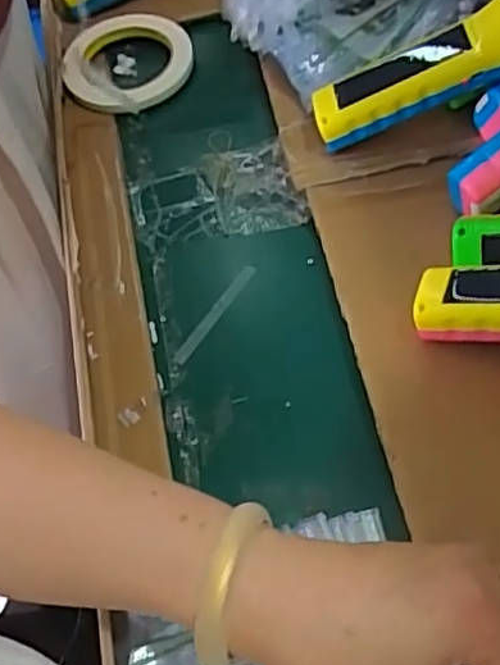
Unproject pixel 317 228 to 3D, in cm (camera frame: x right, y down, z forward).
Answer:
(4.7, -7.1, 50.5)

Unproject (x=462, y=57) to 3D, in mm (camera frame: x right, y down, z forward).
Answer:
(134, -172, 465)

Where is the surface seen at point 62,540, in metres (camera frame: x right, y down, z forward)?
(-0.074, 0.083, 0.282)

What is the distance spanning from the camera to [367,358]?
1.425 ft

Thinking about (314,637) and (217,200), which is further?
(217,200)

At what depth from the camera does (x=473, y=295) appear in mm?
406

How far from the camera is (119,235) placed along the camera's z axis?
544mm

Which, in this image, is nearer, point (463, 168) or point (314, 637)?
point (314, 637)

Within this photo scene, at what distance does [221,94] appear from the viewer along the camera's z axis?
61.2 cm

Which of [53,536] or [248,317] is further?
[248,317]

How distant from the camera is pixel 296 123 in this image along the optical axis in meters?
0.545

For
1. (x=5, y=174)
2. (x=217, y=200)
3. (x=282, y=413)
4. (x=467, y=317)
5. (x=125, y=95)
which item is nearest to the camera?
(x=467, y=317)

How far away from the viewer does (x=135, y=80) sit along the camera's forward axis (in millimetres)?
653

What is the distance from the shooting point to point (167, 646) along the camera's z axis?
359 mm

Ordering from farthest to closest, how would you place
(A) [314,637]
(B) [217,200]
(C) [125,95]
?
1. (C) [125,95]
2. (B) [217,200]
3. (A) [314,637]

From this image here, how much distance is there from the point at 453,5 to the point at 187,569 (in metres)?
0.458

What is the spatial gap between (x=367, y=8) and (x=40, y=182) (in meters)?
0.273

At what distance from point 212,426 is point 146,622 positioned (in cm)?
13.1

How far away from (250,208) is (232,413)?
0.549 feet

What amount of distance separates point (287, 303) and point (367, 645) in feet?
0.916

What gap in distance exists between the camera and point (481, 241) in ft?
1.387

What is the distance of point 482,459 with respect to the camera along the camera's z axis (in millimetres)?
374

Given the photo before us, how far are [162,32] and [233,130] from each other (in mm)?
121
